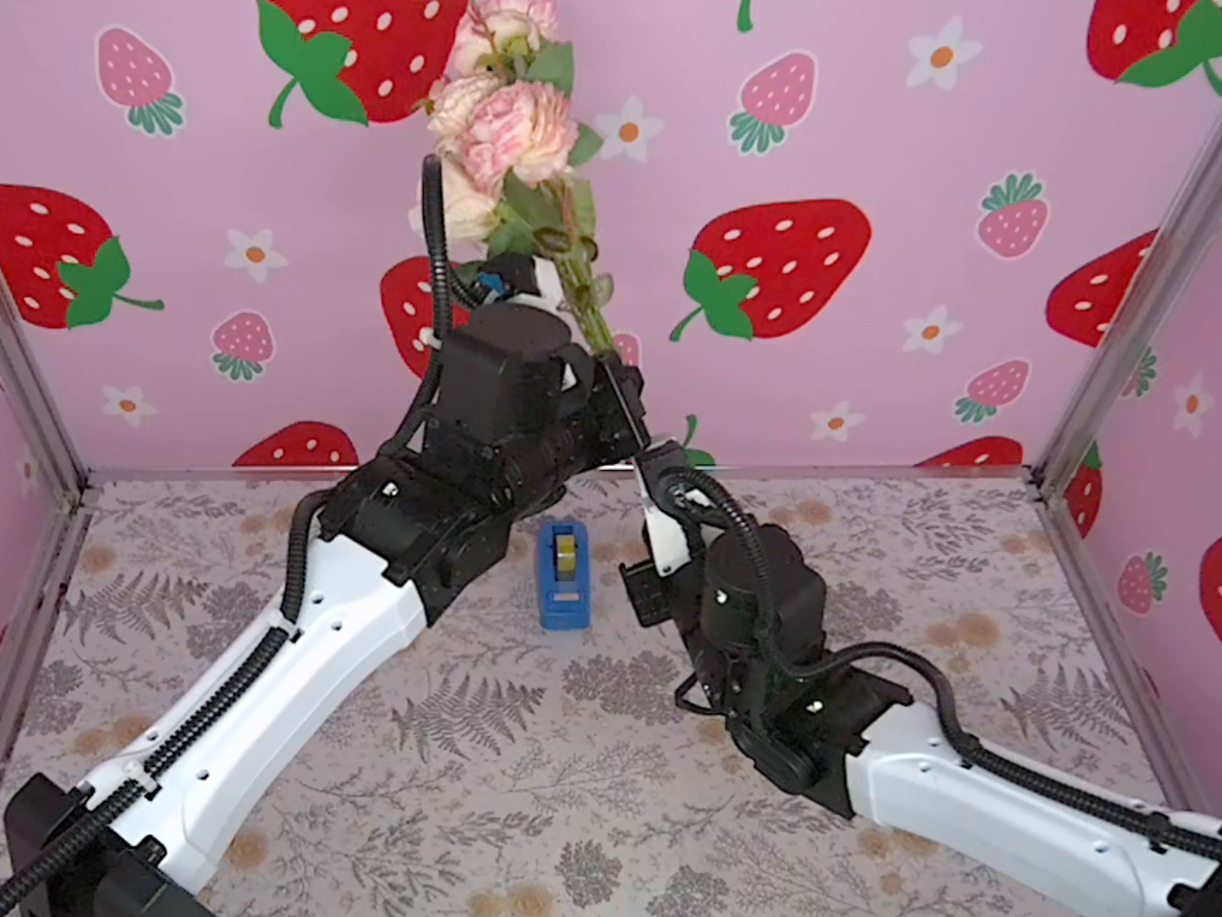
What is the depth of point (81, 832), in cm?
43.8
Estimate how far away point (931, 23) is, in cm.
88.5
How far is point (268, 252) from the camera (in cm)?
104.3
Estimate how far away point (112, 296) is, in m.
1.079
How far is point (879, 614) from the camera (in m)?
1.104
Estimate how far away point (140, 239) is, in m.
1.035
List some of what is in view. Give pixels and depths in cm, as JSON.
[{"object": "blue tape dispenser", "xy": [566, 548], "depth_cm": 108.5}]
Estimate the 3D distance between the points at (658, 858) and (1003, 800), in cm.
44.3
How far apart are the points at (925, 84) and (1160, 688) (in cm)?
66.4
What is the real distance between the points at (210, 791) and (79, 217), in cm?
76.5
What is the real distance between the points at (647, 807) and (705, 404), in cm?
48.9
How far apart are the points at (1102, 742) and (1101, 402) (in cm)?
40.0
